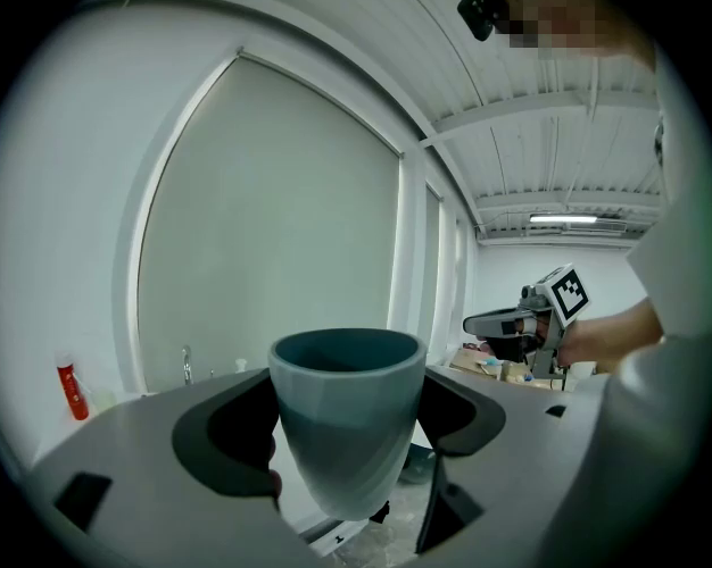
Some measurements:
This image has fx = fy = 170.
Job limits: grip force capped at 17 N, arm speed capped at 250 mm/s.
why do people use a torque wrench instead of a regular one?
It lets you tighten a bolt to a set torque so it isn't too loose or overtightened.

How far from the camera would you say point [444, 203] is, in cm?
200.8 cm

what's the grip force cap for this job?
17 N

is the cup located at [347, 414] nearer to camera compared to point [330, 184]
yes

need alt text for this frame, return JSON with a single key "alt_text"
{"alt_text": "Wrist-camera view of a gripper holding a teal cup in a white room with a covered window, with another hand-held gripper at right"}

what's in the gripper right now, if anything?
a teal cup

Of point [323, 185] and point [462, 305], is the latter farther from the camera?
yes

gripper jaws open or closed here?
They're closed around an object, though not all the way together.

